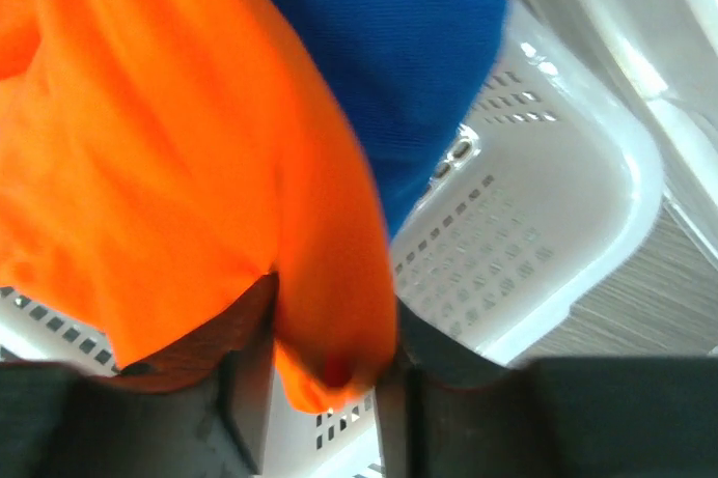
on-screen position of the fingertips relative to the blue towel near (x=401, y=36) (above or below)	below
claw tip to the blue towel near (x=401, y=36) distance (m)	0.082
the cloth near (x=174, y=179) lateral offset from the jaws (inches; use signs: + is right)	-1.8
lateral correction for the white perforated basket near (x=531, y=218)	right
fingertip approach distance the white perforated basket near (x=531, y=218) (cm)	4.8
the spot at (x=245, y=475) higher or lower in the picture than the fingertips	lower
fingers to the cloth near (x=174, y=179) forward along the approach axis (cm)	2.3
